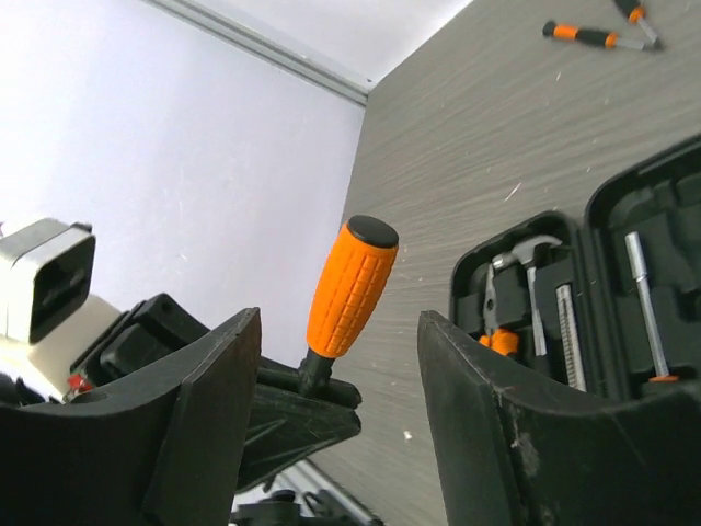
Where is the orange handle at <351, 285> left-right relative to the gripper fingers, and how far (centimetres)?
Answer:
Right: 0.5 cm.
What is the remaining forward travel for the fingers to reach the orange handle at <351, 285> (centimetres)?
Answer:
1.8 cm.
